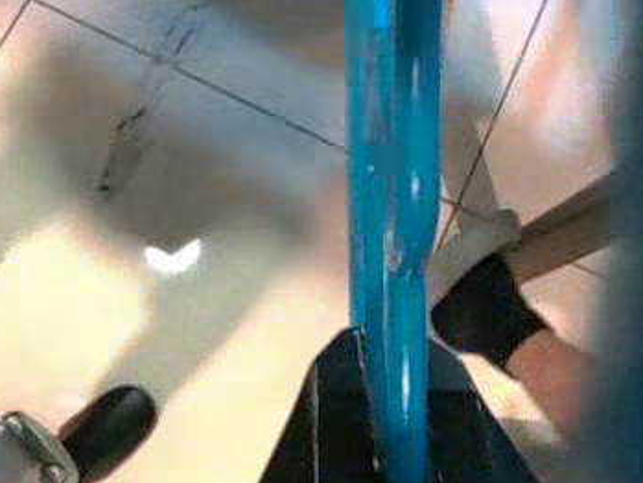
How far back from the lens is the surface at (360, 402)? Tell me briefly.

Estimated at 0.080 metres.

The surface at (503, 34) and the surface at (203, 375): which is further from the camera? Tell me briefly.

The farther one is the surface at (503, 34).

Of the two, the surface at (102, 24) and the surface at (454, 410), which is closest to the camera? Tell me briefly.

The surface at (454, 410) is closest.

Tell me the distance from the camera to the surface at (404, 251). Tell me briefly.

0.068 metres.

I'd like the distance from the camera to the surface at (507, 98). Tell me briefly.

0.844 metres.

What's the straight distance from the surface at (454, 410) over to the surface at (503, 34)? Tell me briefly.

Roughly 0.840 metres in a straight line.

